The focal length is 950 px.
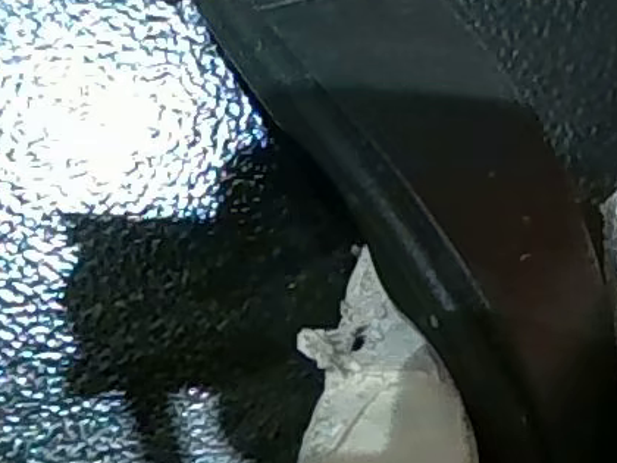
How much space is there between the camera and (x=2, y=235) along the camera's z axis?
132mm

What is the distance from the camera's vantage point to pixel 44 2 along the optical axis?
133 mm

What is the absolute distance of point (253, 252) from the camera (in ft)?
0.441

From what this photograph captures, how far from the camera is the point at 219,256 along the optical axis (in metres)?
0.134

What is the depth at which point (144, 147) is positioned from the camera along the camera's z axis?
5.26 inches
